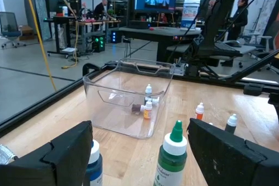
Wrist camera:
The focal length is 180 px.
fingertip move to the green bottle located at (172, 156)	48 millimeters right; 88 millimeters down; 76 millimeters forward
